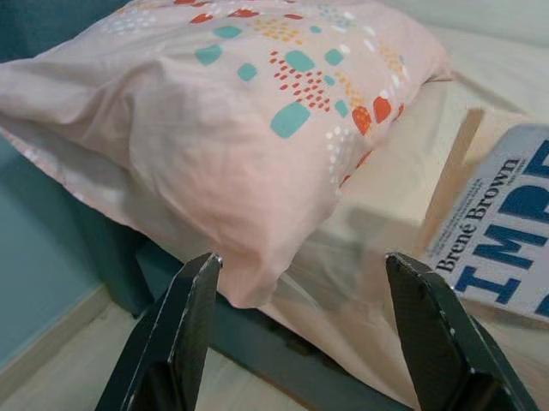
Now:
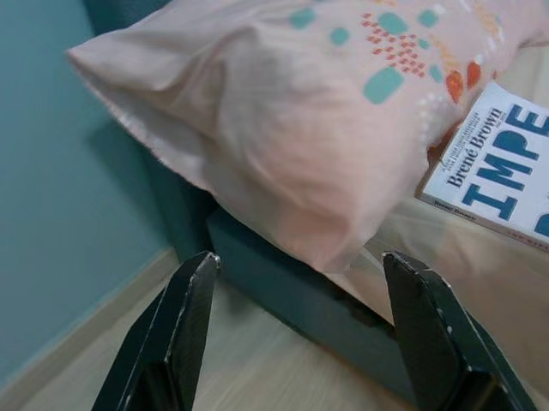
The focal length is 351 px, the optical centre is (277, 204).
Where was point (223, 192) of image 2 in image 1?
[143, 227]
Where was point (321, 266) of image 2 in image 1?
[238, 301]
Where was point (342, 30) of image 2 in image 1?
[250, 66]
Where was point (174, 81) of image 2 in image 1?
[82, 115]
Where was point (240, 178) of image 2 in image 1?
[158, 213]
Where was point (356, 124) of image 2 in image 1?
[264, 158]
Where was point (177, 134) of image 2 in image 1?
[90, 169]
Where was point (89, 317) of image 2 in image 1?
[0, 372]
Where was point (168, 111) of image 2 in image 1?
[79, 145]
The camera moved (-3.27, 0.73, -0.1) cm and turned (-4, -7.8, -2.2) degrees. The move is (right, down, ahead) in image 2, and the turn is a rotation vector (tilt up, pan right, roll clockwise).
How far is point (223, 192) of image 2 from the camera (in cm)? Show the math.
Same point in image 1: (143, 227)
Lens distortion: small
Without the rotation = (143, 227) rotated by (4, 7.8, 2.2) degrees = (195, 198)
Disparity in x = 195 - 223 = -28 px
Pixels from centre = 195 - 277 = -82 px
Depth = (focal length · move right - pixels from centre · move ahead) / disparity = (351 · (-3.27) - (-82) · (-0.1)) / (-28) = (-1147.77 - 8.2) / (-28) = -1155.97 / (-28) = 41.3 cm
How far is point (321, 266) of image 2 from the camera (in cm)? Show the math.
Same point in image 1: (238, 301)
Lens distortion: small
Without the rotation = (238, 301) rotated by (4, 7.8, 2.2) degrees = (283, 274)
Disparity in x = 283 - 321 = -38 px
Pixels from centre = 283 - 277 = 6 px
Depth = (focal length · move right - pixels from centre · move ahead) / disparity = (351 · (-3.27) - 6 · (-0.1)) / (-38) = (-1147.77 - (-0.6)) / (-38) = -1147.17 / (-38) = 30.2 cm
